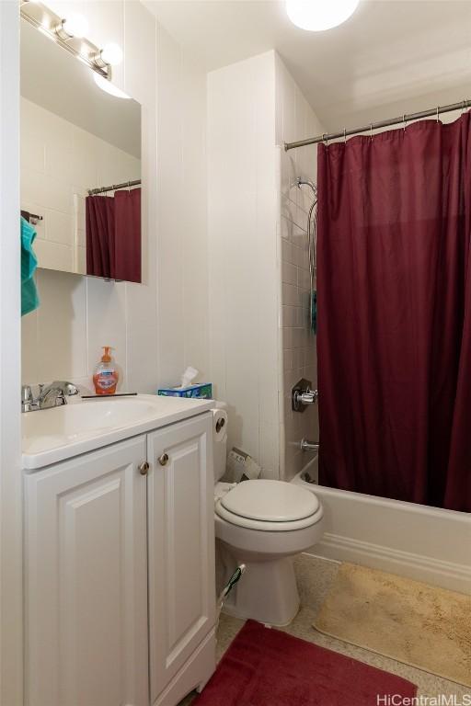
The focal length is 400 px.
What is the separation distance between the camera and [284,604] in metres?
1.52

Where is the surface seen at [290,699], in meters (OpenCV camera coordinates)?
(0.16, 1.04, 1.20)

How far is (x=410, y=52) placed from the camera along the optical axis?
200 centimetres

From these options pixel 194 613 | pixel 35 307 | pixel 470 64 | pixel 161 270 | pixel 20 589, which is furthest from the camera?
pixel 470 64

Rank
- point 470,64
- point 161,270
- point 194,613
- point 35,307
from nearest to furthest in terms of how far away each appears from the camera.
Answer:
point 35,307 → point 194,613 → point 161,270 → point 470,64

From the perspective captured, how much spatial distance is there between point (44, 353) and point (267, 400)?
3.62 ft

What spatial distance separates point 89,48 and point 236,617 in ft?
7.03

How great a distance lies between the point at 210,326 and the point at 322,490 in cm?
102

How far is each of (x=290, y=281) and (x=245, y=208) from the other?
0.44 meters

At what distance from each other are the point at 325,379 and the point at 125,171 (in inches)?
52.8

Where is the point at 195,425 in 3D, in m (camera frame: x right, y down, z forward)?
(-0.12, 0.21, 1.17)

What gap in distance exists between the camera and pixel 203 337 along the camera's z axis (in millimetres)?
2084

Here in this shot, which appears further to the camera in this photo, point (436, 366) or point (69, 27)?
point (436, 366)

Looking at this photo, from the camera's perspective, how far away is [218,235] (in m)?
2.12

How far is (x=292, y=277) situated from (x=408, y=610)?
5.20 feet

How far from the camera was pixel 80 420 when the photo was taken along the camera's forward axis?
1.22 m

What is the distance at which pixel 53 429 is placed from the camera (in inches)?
41.2

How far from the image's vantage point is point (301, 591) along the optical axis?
1.71 m

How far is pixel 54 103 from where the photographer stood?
49.6 inches

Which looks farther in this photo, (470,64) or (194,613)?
(470,64)

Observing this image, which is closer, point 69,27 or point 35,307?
point 35,307

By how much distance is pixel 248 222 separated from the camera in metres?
2.04

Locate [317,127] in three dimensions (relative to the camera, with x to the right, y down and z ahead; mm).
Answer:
(543, -1488, 2619)
